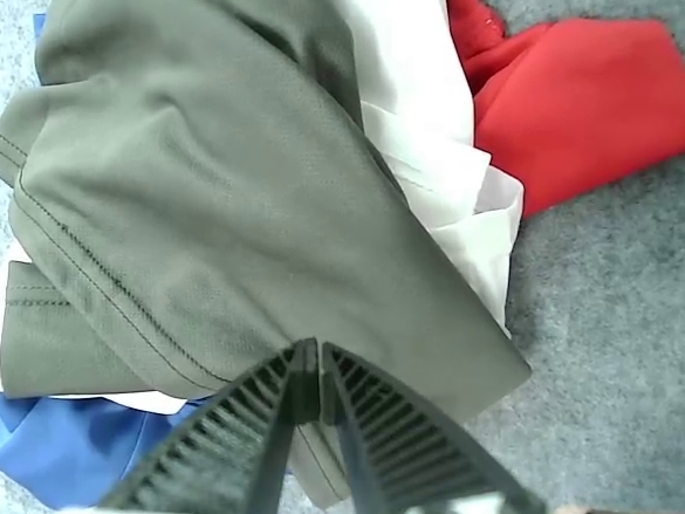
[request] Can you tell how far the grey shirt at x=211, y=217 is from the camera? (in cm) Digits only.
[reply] 18.8
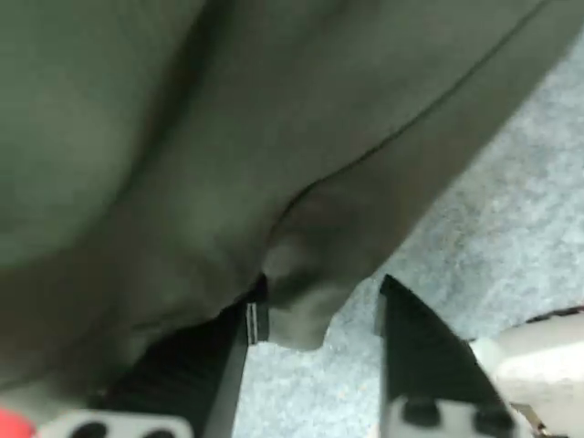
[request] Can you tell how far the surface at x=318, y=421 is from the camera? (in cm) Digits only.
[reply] 17.0
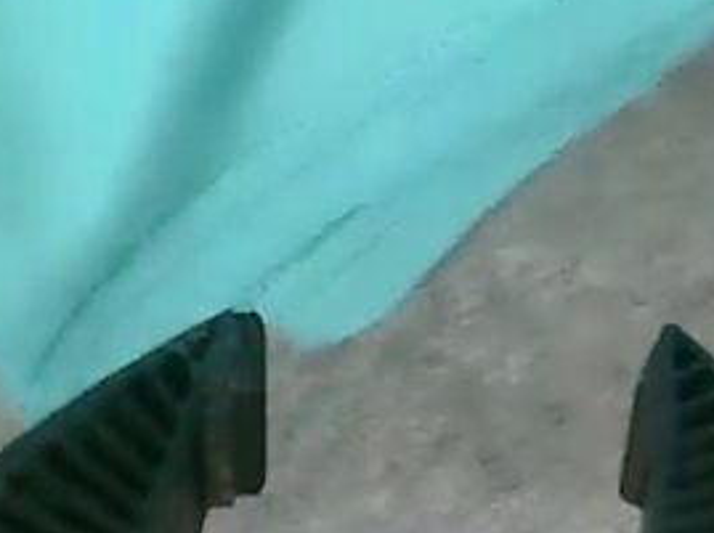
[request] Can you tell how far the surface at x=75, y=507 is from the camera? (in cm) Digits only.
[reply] 10.2
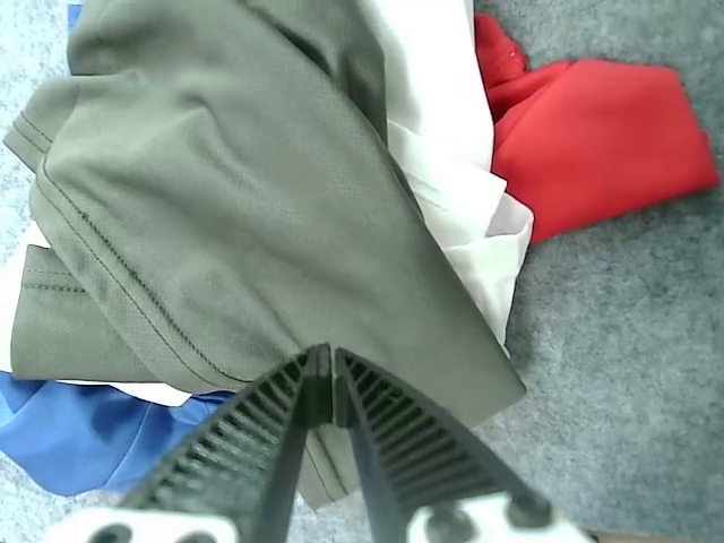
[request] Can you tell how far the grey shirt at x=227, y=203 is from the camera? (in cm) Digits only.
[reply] 18.4
